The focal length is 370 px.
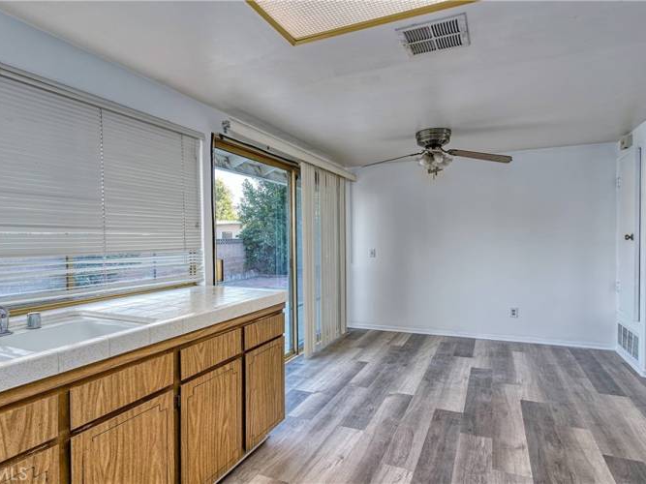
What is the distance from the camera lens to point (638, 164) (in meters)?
3.39

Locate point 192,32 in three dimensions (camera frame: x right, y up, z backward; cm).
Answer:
(-63, 101, -181)

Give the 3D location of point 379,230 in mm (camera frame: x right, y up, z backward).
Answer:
(784, 154, -5159)

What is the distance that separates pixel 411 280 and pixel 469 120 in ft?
7.85

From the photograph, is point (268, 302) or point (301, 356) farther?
point (301, 356)

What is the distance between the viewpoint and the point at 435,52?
1.99 m

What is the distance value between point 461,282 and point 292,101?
127 inches

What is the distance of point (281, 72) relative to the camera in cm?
224

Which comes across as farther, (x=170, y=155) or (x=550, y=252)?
(x=550, y=252)

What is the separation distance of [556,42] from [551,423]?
2407 millimetres

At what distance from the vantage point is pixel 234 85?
243 centimetres

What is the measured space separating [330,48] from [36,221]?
1.67m

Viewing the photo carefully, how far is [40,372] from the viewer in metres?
1.21

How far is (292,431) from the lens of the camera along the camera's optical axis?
99.3 inches

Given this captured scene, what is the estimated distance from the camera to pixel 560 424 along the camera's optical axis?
8.25ft

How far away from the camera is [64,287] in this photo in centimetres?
197

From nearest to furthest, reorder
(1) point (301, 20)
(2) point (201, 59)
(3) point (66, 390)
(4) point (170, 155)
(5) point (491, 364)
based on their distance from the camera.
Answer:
(3) point (66, 390), (1) point (301, 20), (2) point (201, 59), (4) point (170, 155), (5) point (491, 364)

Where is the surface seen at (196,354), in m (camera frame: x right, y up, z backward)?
(-0.61, -0.54, -1.82)

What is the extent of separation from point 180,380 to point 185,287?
990 millimetres

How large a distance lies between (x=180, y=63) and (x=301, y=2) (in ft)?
2.89

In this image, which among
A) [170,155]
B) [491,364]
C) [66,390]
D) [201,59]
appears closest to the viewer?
[66,390]

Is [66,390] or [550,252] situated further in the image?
[550,252]

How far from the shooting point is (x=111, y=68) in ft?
7.01
